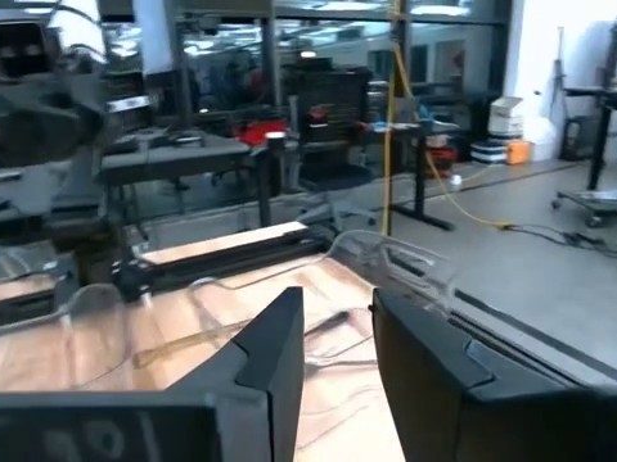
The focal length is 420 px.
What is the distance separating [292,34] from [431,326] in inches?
158.36

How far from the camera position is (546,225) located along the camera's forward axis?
3.271m

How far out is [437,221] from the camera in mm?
3342

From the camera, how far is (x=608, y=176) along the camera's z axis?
4.092 meters

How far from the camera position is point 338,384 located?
43.1 cm

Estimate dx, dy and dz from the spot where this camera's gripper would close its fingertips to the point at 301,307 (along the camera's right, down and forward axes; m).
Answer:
(-0.011, -0.001, -0.014)

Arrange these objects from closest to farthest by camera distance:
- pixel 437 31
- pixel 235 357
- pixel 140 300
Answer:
pixel 235 357 → pixel 140 300 → pixel 437 31

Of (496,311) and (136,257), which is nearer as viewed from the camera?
(136,257)

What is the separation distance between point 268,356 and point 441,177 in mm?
4571

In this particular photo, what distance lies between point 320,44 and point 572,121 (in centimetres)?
341.8

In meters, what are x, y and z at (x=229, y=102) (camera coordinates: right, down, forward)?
(-0.654, -1.069, 3.430)

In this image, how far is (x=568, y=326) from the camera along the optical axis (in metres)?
1.993

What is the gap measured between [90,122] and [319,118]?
213.6cm

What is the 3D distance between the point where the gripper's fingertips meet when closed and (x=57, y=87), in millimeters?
344

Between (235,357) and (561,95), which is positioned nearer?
(235,357)

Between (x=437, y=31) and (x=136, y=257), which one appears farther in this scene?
(x=437, y=31)

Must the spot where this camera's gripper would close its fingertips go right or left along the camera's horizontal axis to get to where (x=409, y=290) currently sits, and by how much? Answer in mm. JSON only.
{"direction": "right", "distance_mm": 126}

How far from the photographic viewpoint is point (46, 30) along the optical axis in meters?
0.340

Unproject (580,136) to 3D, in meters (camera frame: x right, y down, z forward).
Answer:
(3.340, -1.161, 5.098)

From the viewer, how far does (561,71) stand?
488.2cm

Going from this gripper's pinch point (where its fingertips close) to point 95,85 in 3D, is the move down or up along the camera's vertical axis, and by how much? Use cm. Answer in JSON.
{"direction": "up", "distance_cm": 14.2}

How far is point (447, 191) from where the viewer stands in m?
4.146

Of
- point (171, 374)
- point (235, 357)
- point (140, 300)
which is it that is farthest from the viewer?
point (140, 300)

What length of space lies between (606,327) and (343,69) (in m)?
1.892

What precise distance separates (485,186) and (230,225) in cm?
271.7

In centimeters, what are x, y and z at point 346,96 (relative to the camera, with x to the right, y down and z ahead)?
(22.3, -79.0, 244.6)

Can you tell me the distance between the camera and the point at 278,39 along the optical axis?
3.641m
